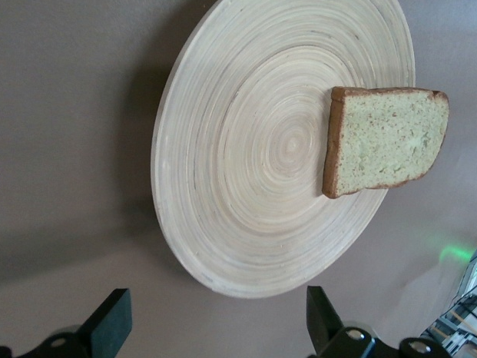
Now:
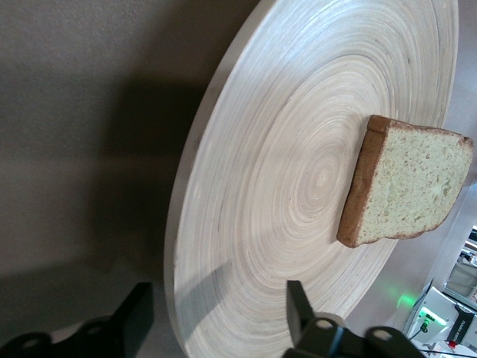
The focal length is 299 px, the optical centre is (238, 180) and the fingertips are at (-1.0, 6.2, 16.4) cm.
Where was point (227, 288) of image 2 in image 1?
[214, 228]
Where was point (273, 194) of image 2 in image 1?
[244, 162]
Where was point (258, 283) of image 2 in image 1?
[245, 227]
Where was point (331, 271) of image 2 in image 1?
[321, 219]
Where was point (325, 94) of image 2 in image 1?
[275, 81]
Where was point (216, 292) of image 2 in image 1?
[204, 230]
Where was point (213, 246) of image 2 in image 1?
[193, 199]
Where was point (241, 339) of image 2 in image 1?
[233, 265]
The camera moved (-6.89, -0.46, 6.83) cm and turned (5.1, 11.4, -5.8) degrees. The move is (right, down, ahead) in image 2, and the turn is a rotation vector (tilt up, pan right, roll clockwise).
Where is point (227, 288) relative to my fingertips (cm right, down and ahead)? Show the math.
Same point in image 1: (214, 228)
Lens distortion: small
Without the rotation = (214, 228) rotated by (-5.1, -11.4, 5.8) degrees = (145, 252)
Parallax in x = 145 - 227 = -82 px
Pixels from centre = 145 - 238 = -93 px
Depth = (focal length × move right - pixels from centre × move ahead) / parallax = (299 × (-6.89) - (-93) × 6.83) / (-82) = (-2060.11 - (-635.19)) / (-82) = -1424.92 / (-82) = 17.4 cm
Right of the camera = (x - centre x) × depth / focal length = (227 - 238) × 17.4 / 299 = -0.6 cm
Down from the camera = (y - centre y) × depth / focal length = (288 - 180) × 17.4 / 299 = 6.3 cm
From the fingertips = (right, down, depth) - fingertips = (-0.6, 6.3, 17.4) - (-1.0, 6.2, 16.4) = (0.4, 0.1, 1.0) cm
Between the fingers? maybe
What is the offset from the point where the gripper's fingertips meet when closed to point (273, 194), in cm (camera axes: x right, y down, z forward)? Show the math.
Same point in image 1: (244, 162)
Lens distortion: small
Without the rotation = (244, 162) rotated by (-5.1, -11.4, 5.8) degrees = (184, 186)
Parallax in x = 184 - 273 = -89 px
Pixels from centre = 184 - 238 = -54 px
Depth = (focal length × move right - pixels from centre × move ahead) / parallax = (299 × (-6.89) - (-54) × 6.83) / (-89) = (-2060.11 - (-368.82)) / (-89) = -1691.29 / (-89) = 19.0 cm
Right of the camera = (x - centre x) × depth / focal length = (273 - 238) × 19.0 / 299 = 2.2 cm
Down from the camera = (y - centre y) × depth / focal length = (194 - 180) × 19.0 / 299 = 0.9 cm
From the fingertips = (right, down, depth) - fingertips = (2.2, 0.9, 19.0) - (-1.0, 6.2, 16.4) = (3.2, -5.3, 2.6) cm
Between the fingers? no
